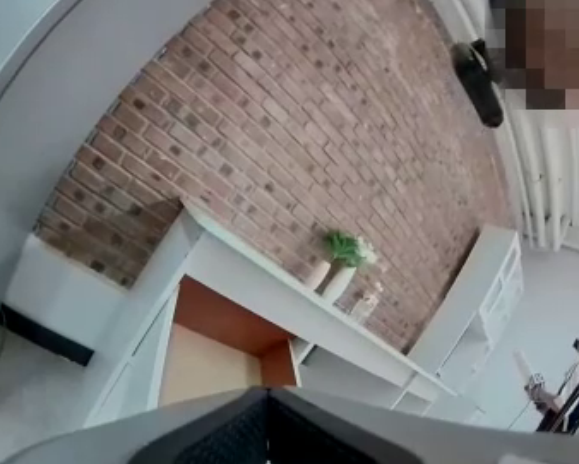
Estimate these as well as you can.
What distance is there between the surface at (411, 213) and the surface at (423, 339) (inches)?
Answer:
37.5 in
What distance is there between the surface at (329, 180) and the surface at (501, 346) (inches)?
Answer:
100.8 in
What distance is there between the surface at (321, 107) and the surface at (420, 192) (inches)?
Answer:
32.0 in
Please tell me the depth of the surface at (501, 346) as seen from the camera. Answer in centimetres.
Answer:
208.1 cm
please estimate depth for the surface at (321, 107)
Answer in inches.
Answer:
42.0 in
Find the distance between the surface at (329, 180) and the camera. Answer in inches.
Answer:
45.6 in
